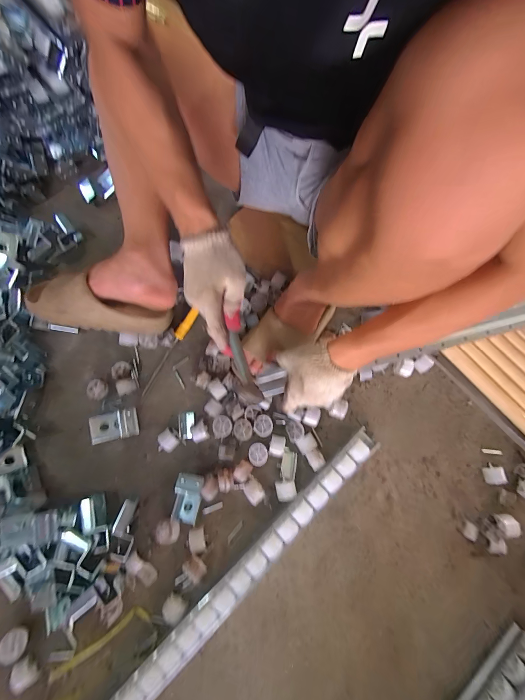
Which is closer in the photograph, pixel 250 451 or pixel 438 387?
pixel 250 451

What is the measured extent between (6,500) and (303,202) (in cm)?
69.2

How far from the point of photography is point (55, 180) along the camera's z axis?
0.649 metres

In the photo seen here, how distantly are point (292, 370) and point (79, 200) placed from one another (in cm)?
62.9

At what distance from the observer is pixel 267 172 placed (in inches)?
19.23

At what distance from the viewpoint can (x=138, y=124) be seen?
324 mm

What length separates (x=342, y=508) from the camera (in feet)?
1.690

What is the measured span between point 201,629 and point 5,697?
321 mm

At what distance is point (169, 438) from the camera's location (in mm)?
514

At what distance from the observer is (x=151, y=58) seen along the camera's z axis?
1.057 ft

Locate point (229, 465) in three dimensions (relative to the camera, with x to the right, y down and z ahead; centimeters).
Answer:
(-6.1, 21.6, 52.4)

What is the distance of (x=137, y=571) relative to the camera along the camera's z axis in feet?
1.563

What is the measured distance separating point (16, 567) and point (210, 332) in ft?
1.545

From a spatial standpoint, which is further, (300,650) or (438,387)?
(438,387)

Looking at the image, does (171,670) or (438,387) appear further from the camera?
(438,387)

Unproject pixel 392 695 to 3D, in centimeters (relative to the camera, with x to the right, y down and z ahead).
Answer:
(20.6, 54.7, 44.5)

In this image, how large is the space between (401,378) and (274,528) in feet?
1.208

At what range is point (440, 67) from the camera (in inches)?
5.39

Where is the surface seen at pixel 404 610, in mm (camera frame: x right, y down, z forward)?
(240, 439, 474)

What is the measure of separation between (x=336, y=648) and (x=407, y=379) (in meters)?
0.474

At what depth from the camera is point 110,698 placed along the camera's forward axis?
1.376 ft
